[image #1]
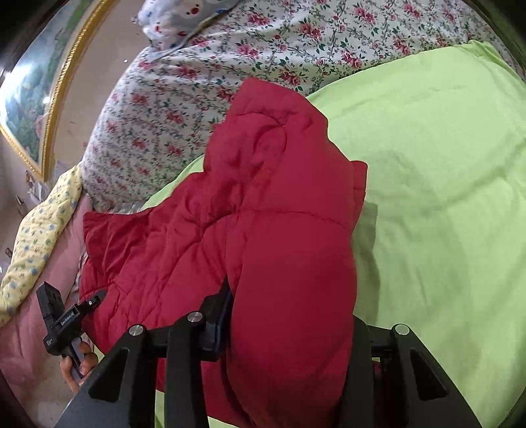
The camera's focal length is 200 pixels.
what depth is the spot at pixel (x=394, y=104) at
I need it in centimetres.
approximately 23.4 centimeters
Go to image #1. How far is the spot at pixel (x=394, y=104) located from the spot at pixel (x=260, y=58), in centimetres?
approximately 27.8 centimeters
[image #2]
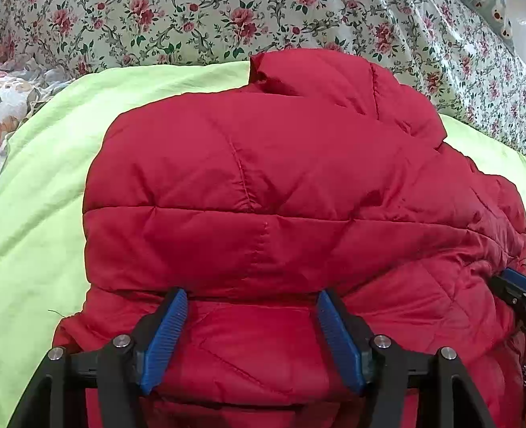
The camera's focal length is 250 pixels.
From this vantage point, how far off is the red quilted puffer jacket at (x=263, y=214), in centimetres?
approximately 10.8 centimeters
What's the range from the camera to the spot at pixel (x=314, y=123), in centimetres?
approximately 12.3 centimeters
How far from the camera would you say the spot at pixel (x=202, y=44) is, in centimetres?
approximately 28.2 centimeters
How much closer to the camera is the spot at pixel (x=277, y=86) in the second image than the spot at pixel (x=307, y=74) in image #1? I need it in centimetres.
14.2 centimeters
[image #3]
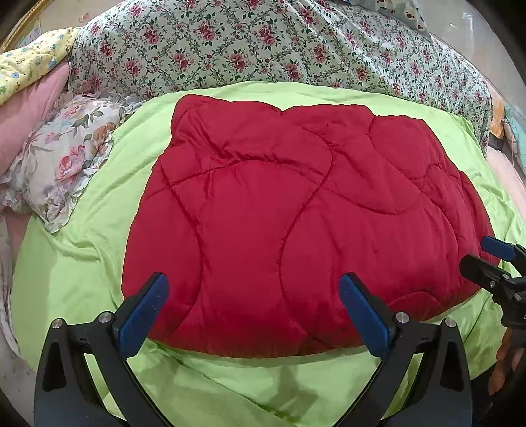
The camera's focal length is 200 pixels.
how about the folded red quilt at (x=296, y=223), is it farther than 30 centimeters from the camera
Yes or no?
no
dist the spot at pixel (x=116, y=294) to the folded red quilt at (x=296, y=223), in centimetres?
approximately 23.6 centimeters
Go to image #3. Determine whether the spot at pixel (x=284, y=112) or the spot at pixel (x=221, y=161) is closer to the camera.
the spot at pixel (x=221, y=161)
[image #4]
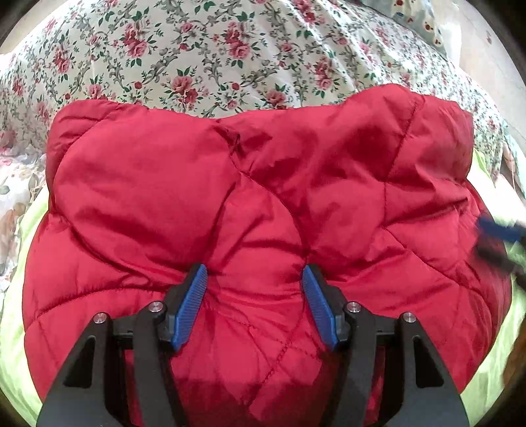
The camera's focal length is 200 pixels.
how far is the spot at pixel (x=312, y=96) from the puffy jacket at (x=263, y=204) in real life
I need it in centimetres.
approximately 26.6 centimeters
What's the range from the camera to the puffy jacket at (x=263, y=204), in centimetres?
approximately 12.2 centimeters
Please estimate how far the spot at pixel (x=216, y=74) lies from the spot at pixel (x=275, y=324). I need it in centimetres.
approximately 30.3 centimeters
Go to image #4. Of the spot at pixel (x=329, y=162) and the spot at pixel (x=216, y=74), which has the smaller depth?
the spot at pixel (x=329, y=162)
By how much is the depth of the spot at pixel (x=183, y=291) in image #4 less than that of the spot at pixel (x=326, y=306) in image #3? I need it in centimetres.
3.7 centimeters
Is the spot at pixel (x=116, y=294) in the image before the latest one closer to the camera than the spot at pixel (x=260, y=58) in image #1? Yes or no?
yes
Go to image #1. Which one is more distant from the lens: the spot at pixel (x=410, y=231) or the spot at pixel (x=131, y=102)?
the spot at pixel (x=131, y=102)
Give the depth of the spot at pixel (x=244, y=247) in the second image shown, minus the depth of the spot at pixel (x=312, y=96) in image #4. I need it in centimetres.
-17.8 centimeters
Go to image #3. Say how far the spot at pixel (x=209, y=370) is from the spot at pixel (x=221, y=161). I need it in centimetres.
approximately 21.7 centimeters
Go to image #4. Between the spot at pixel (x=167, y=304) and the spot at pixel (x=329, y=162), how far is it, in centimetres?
approximately 11.2 centimeters
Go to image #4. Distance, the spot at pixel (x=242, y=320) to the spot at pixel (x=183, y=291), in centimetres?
approximately 3.5 centimeters
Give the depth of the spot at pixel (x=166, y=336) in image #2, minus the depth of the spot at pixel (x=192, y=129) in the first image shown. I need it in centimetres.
-37.2 centimeters
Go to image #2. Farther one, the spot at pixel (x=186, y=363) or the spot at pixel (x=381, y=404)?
the spot at pixel (x=186, y=363)
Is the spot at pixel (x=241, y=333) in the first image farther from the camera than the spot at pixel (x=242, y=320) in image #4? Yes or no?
no
